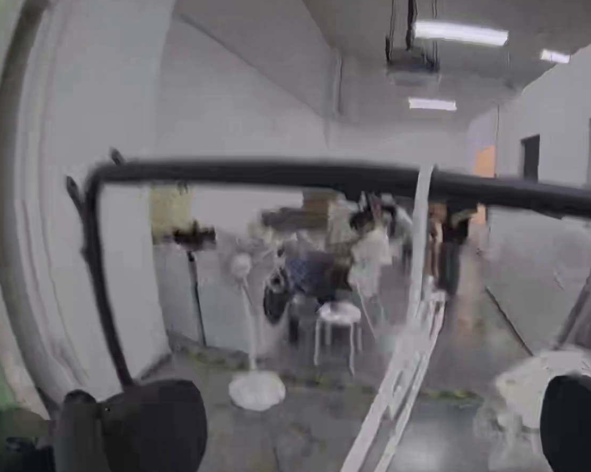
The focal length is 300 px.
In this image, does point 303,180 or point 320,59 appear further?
point 320,59

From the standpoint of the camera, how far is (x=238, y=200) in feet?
13.32

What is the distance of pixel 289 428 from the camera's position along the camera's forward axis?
62.66 inches

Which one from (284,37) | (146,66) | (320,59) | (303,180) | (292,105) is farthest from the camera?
(320,59)

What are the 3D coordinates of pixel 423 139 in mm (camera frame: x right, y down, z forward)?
(2851, -2245, 6216)

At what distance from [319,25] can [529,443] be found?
25.954ft

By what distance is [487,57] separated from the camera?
4437 mm

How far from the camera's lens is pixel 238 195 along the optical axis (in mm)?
4030

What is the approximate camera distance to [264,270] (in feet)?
5.92

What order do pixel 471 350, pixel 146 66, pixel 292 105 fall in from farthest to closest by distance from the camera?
pixel 292 105
pixel 471 350
pixel 146 66

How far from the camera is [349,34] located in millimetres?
6134

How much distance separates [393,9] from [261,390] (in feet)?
21.58

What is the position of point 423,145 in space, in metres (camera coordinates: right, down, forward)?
(2.843, -2.119, 6.237)

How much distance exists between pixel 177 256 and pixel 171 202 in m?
0.47

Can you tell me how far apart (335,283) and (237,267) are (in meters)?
1.26

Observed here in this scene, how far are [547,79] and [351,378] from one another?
13.936ft

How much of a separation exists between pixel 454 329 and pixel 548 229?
1.47 metres

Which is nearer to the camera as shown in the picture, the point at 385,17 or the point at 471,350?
the point at 471,350

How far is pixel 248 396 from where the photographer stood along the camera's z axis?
1.86 meters

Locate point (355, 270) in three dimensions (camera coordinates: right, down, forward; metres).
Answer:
(0.521, 0.307, 2.604)

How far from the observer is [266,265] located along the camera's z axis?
180.8cm

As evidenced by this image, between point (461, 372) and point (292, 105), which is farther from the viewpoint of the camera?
point (292, 105)

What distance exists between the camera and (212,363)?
2248mm
